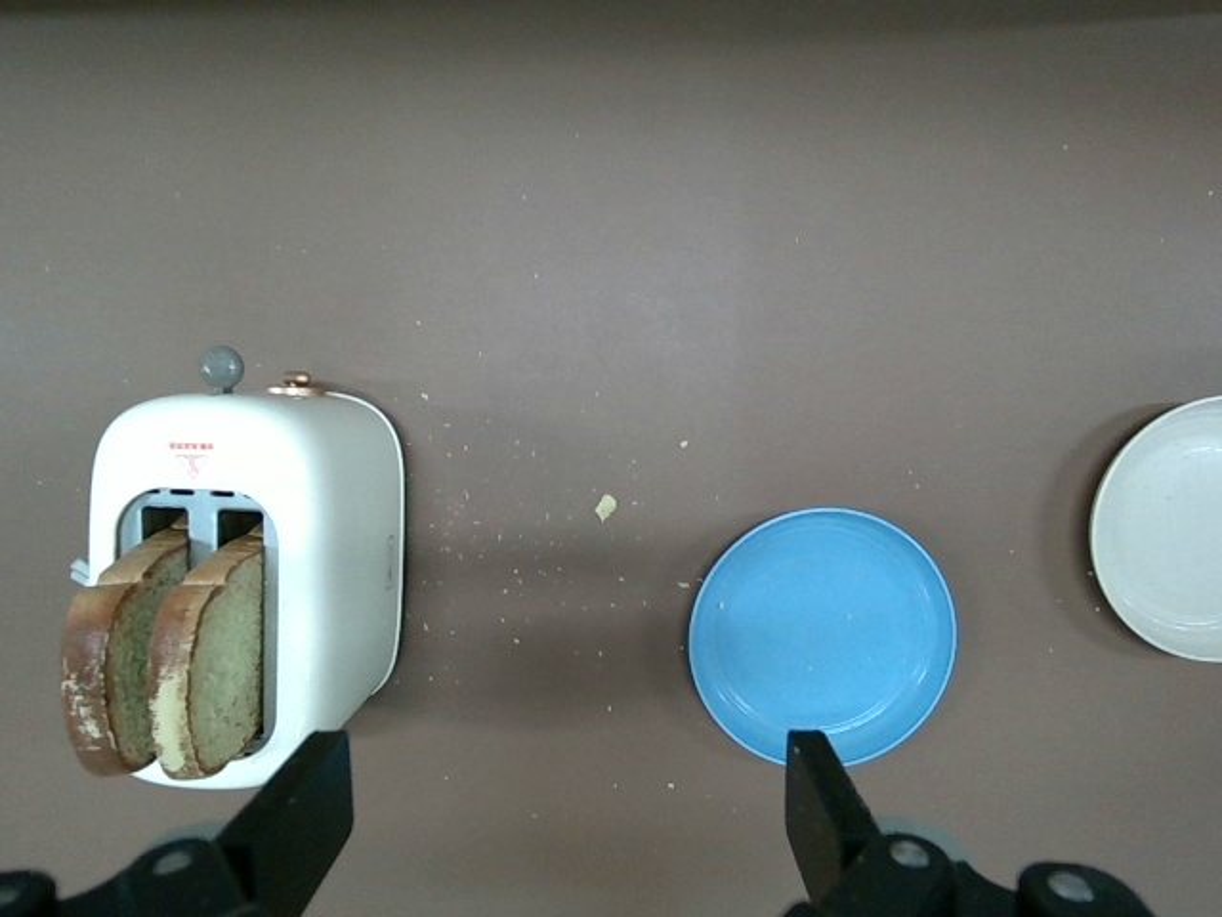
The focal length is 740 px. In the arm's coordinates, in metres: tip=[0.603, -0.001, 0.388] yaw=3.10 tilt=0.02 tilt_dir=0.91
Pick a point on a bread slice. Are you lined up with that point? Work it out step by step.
Bread slice: pixel (104, 650)
Where the gripper would land: (611, 493)
Offset right in the picture ≈ -0.226 m
Offset up in the picture ≈ -0.034 m
Picture right, in the arm's axes = (cos(yaw), sin(yaw)) = (cos(3.10), sin(3.10)) = (-0.999, 0.042)
Picture up, in the arm's axes = (-sin(yaw), cos(yaw)) = (-0.042, -0.999)
Move = offset right * picture right + offset up * picture up = -0.226 * (-0.999, 0.042) + (-0.034) * (-0.042, -0.999) = (0.227, 0.024) m
Target = tip + move = (0.603, -0.001) + (0.227, 0.024) = (0.830, 0.023) m
Length of the move = sqrt(0.227^2 + 0.024^2) = 0.228 m
Lined up (within 0.02 m)? 0.228 >= 0.02, so no
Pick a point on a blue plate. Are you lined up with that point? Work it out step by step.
Blue plate: pixel (825, 612)
Where the gripper would land: (611, 493)
Offset right in the picture ≈ 0.160 m
Offset up in the picture ≈ -0.092 m
Picture right, in the arm's axes = (cos(yaw), sin(yaw)) = (cos(3.10), sin(3.10)) = (-0.999, 0.042)
Picture up, in the arm's axes = (-sin(yaw), cos(yaw)) = (-0.042, -0.999)
Move = offset right * picture right + offset up * picture up = 0.160 * (-0.999, 0.042) + (-0.092) * (-0.042, -0.999) = (-0.156, 0.099) m
Target = tip + move = (0.603, -0.001) + (-0.156, 0.099) = (0.447, 0.098) m
Length of the move = sqrt((-0.156)^2 + 0.099^2) = 0.185 m
Lined up (within 0.02 m)? 0.185 >= 0.02, so no
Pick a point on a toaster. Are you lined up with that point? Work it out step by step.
Toaster: pixel (298, 459)
Where the gripper would land: (611, 493)
Offset right in the picture ≈ -0.164 m
Offset up in the picture ≈ 0.044 m
Picture right, in the arm's axes = (cos(yaw), sin(yaw)) = (cos(3.10), sin(3.10)) = (-0.999, 0.042)
Picture up, in the arm's axes = (-sin(yaw), cos(yaw)) = (-0.042, -0.999)
Move = offset right * picture right + offset up * picture up = -0.164 * (-0.999, 0.042) + 0.044 * (-0.042, -0.999) = (0.162, -0.051) m
Target = tip + move = (0.603, -0.001) + (0.162, -0.051) = (0.765, -0.052) m
Length of the move = sqrt(0.162^2 + (-0.051)^2) = 0.170 m
Lined up (within 0.02 m)? 0.170 >= 0.02, so no
